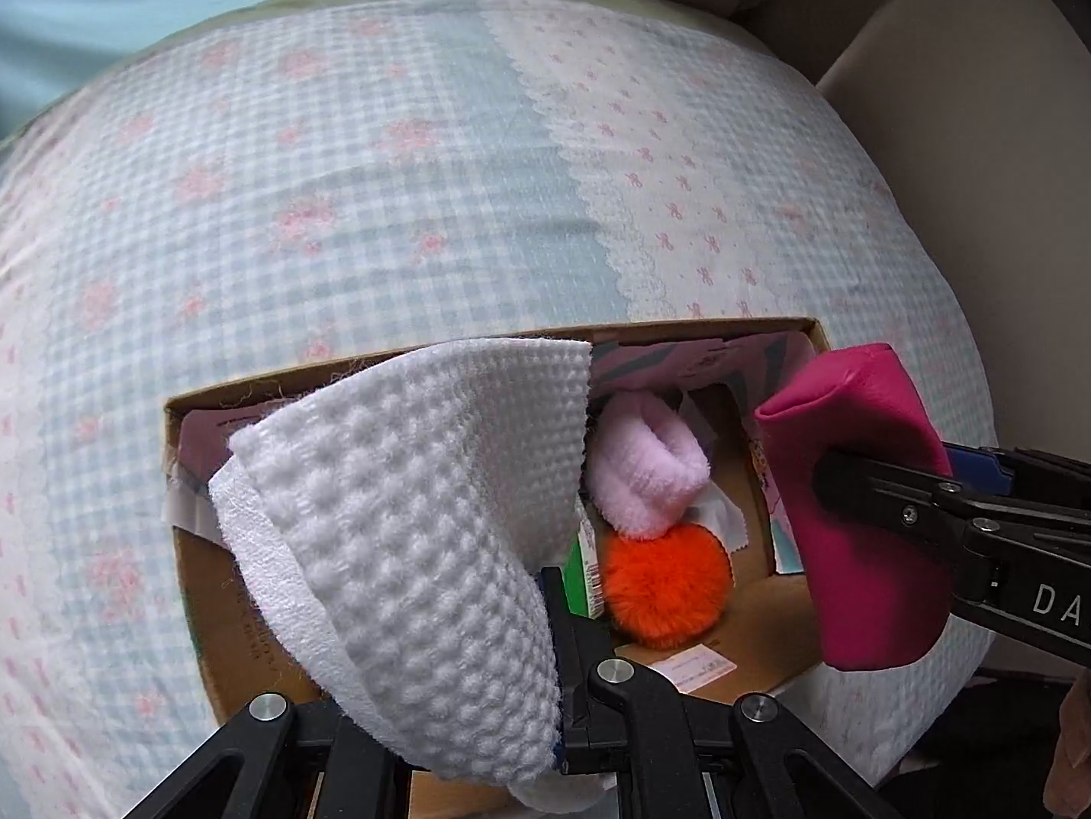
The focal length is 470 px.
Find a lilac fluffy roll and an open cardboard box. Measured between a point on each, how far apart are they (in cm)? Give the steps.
Lilac fluffy roll: pixel (648, 475), depth ≈ 23.2 cm
Open cardboard box: pixel (780, 623), depth ≈ 22.3 cm
Offset in the image plane ≈ 11.6 cm
Depth offset = 23.2 - 22.3 = 0.9 cm
Total distance = sqrt(offset in the image plane^2 + depth offset^2) = sqrt(11.6^2 + 0.9^2) = 11.6 cm
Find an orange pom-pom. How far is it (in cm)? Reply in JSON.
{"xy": [667, 586], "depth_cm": 23.0}
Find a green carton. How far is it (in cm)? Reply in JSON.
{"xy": [583, 578], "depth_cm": 23.2}
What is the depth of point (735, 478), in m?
0.300
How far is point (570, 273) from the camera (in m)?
0.323
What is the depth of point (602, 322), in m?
0.320
